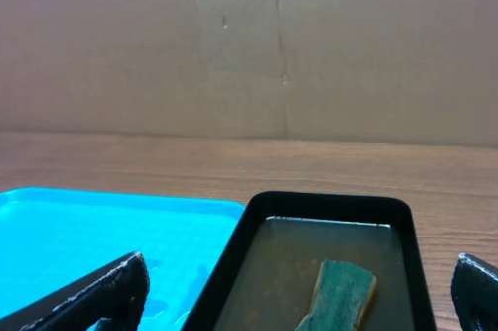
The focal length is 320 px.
**From the tips of the fingers, how far is it to the tray at 299,228?**
301 mm

